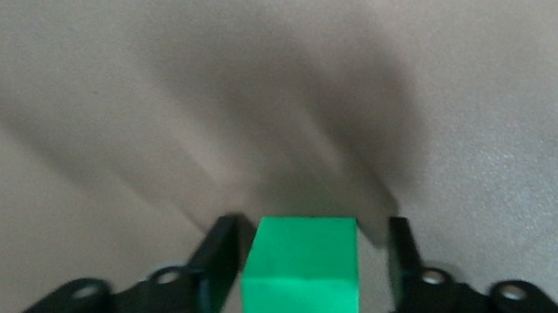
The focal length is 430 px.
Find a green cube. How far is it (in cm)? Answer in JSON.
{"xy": [301, 283], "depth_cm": 11.8}
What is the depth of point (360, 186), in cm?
14.6
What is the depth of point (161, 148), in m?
0.140
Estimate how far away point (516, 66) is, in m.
0.133
